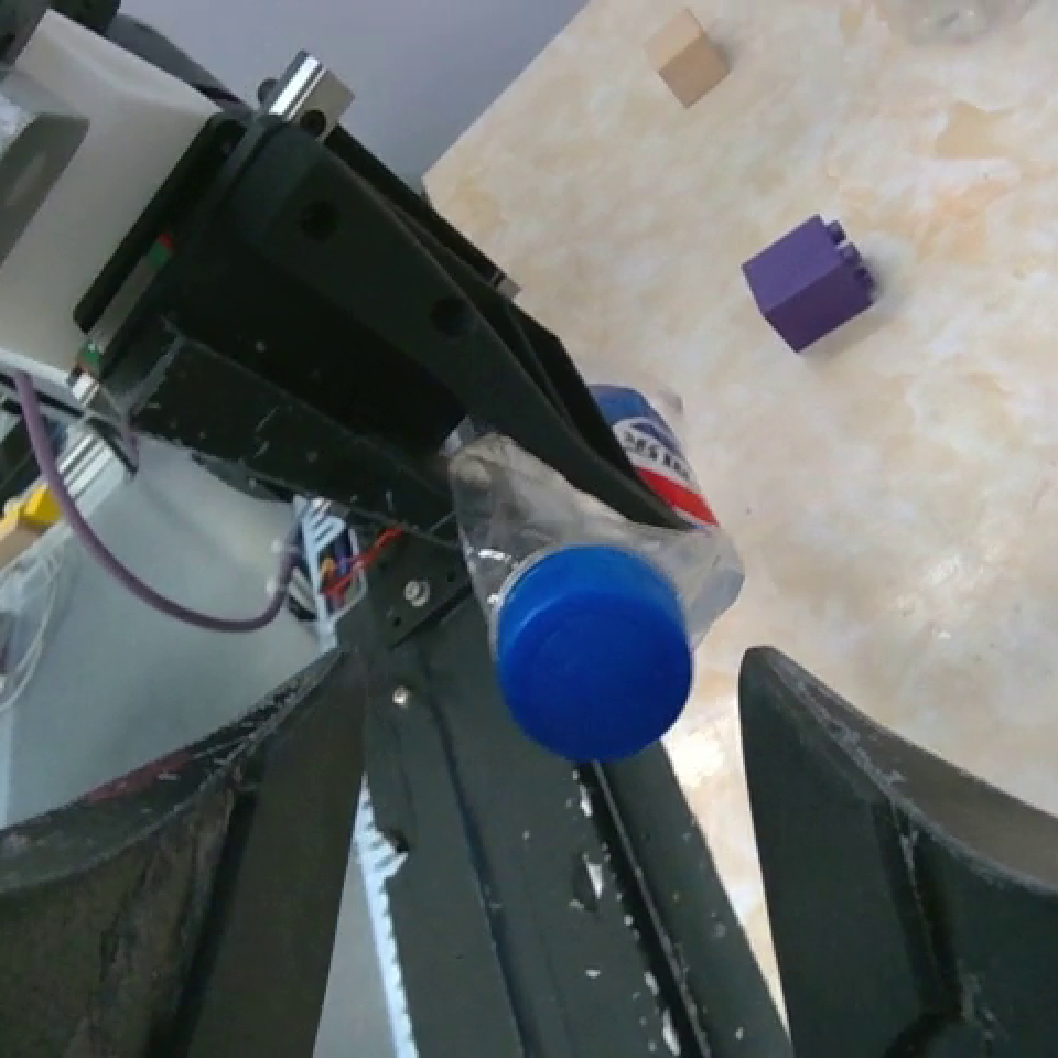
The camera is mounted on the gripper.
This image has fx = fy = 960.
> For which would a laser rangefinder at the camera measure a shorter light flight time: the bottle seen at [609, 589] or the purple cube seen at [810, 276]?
the bottle
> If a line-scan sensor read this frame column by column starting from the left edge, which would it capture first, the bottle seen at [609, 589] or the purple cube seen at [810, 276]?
the bottle
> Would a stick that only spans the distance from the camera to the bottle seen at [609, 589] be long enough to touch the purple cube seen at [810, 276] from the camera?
no
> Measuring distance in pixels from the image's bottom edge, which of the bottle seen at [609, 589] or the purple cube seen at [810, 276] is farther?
the purple cube
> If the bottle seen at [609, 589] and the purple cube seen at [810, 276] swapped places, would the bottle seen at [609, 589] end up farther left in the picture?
no
